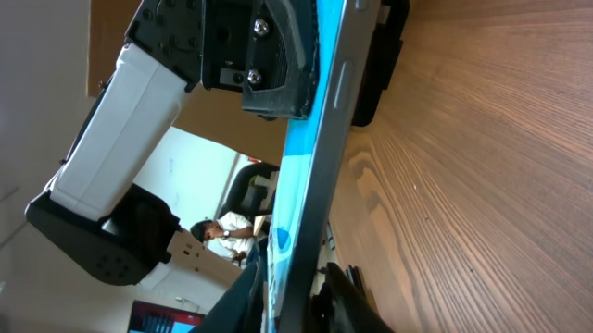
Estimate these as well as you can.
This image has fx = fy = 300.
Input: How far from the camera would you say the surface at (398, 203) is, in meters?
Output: Estimated at 0.52 meters.
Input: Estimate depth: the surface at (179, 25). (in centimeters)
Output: Close to 21 centimeters.
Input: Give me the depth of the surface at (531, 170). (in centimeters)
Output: Maybe 31 centimeters.
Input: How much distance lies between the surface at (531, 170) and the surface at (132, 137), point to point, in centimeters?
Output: Approximately 40 centimeters.
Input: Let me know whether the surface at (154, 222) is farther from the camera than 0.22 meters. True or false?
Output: true
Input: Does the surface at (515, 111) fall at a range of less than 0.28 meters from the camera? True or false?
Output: false
